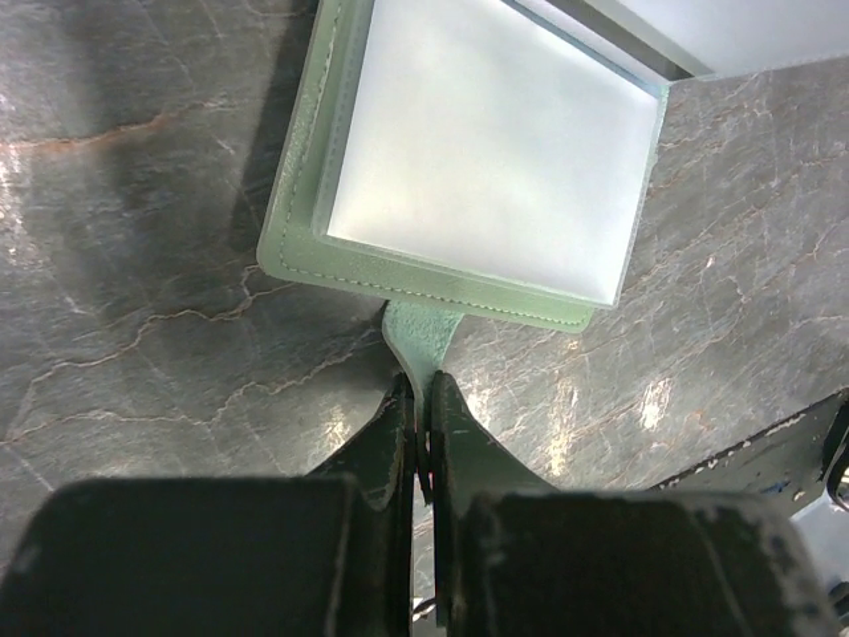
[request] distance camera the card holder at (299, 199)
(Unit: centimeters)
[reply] Around 10.4 centimetres
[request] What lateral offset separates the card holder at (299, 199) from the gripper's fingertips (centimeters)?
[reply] 2.5 centimetres left
